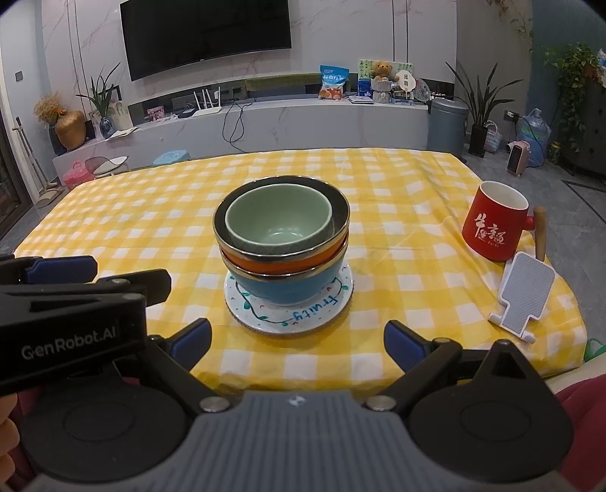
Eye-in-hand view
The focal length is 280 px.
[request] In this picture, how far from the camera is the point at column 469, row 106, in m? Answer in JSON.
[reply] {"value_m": 1.573}
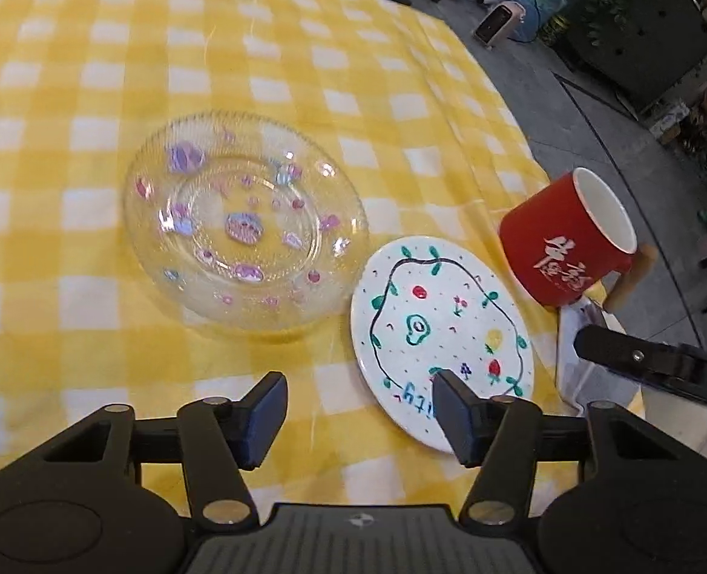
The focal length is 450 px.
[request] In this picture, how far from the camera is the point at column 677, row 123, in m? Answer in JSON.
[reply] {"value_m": 2.586}
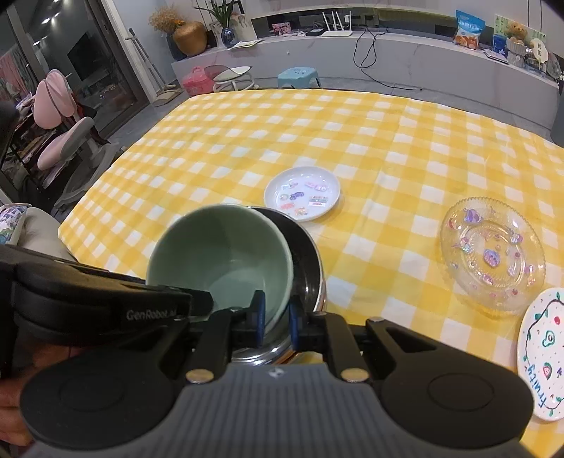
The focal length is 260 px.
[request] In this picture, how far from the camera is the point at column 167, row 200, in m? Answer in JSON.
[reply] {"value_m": 0.416}
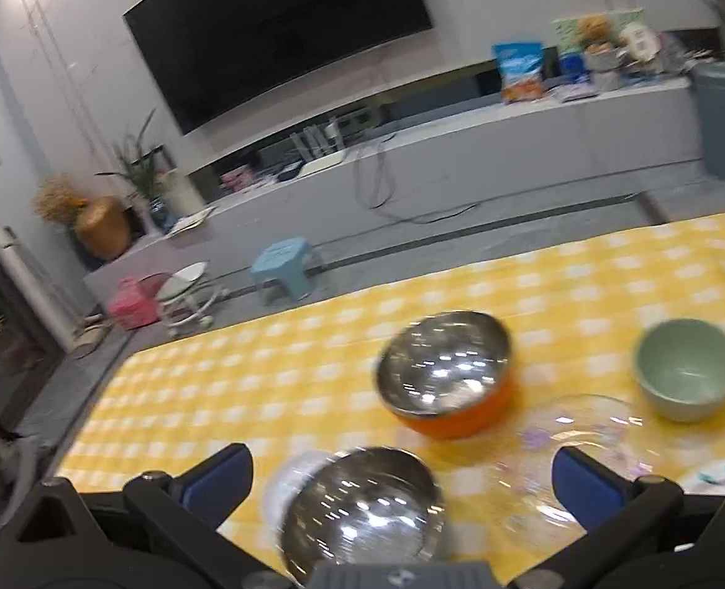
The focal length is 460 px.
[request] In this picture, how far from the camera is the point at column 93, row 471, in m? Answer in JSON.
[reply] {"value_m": 0.608}
